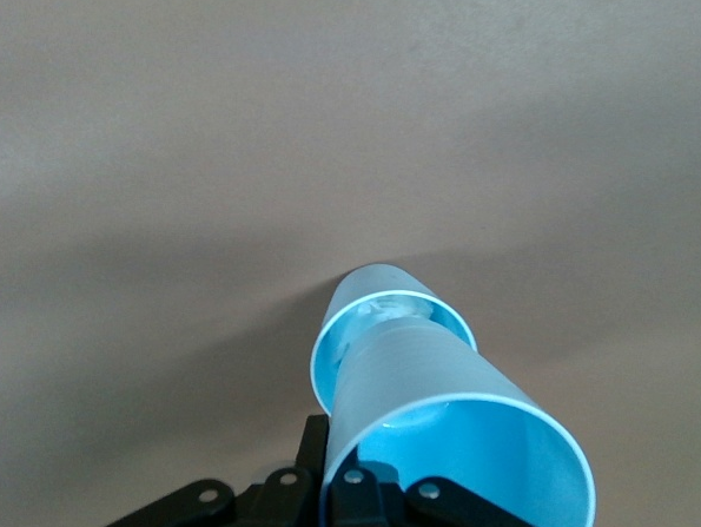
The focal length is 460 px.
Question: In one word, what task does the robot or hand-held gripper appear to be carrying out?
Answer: Stacking

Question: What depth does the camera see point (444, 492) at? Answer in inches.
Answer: 4.2 inches

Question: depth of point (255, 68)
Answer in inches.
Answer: 9.7 inches

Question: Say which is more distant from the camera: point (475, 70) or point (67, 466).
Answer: Point (67, 466)

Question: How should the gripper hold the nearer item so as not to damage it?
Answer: It should grip the thin wall gently, using only enough force to prevent slipping.

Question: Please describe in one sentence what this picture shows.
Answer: Two light blue cups lie close together on a plain greyish-brown surface, with the nearer one at the black gripper fingers at the bottom of the view.

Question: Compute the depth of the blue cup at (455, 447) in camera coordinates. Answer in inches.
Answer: 7.3 inches

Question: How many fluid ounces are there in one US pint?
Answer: 16 fluid ounces

